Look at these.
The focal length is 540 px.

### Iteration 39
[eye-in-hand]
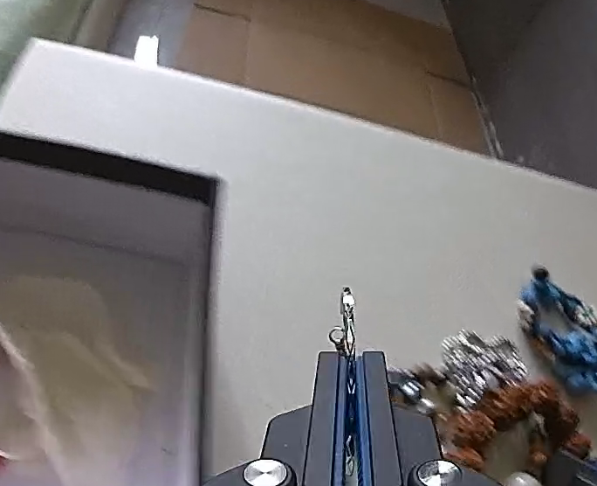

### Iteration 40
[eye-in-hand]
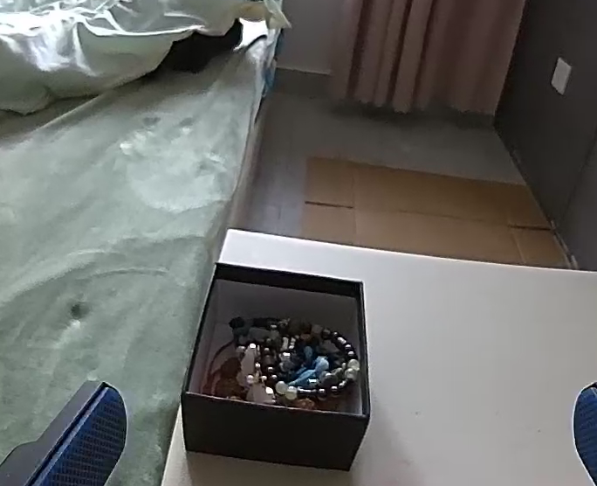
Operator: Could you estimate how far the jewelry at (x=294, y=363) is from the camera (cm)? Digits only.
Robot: 32.5
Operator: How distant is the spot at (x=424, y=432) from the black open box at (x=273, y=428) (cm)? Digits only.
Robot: 11.0
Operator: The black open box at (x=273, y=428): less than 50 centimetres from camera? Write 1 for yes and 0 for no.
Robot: 1
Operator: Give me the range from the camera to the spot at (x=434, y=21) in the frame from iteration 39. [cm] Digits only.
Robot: 130.4
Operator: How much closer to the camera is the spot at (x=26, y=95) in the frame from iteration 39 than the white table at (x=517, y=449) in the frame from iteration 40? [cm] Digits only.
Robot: 8.6
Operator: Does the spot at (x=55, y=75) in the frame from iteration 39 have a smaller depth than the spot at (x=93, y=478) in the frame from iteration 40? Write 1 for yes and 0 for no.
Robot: 0
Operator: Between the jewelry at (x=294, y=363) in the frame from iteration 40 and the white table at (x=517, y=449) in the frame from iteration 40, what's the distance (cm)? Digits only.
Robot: 15.9
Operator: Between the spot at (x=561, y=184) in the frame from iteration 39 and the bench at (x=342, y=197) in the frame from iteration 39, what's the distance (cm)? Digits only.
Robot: 17.7
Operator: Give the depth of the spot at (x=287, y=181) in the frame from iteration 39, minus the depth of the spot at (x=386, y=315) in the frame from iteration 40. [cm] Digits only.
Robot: -15.3
